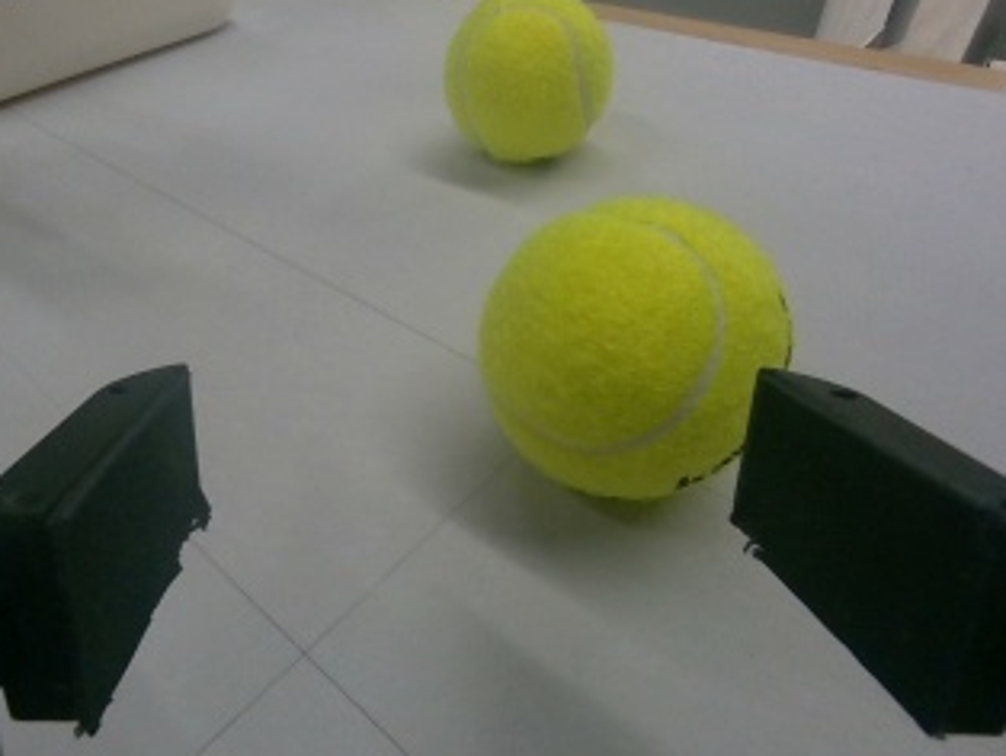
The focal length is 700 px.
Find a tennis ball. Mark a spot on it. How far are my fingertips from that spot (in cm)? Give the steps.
Where the fingertips would meet: pixel (457, 411), depth: about 11.2 cm
Tennis ball: pixel (635, 315), depth: about 12.9 cm
Forward = object depth - fingertip depth = 12.9 - 11.2 = 1.7 cm
Right of the fingertips: about 3.4 cm
Down from the fingertips: about -1.7 cm
Distance = sqrt(forward^2 + right^2 + down^2) = sqrt(1.7^2 + 3.4^2 + (-1.7)^2) = 4.2 cm
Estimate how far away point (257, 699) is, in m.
0.138
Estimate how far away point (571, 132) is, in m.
0.274
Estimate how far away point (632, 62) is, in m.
0.378
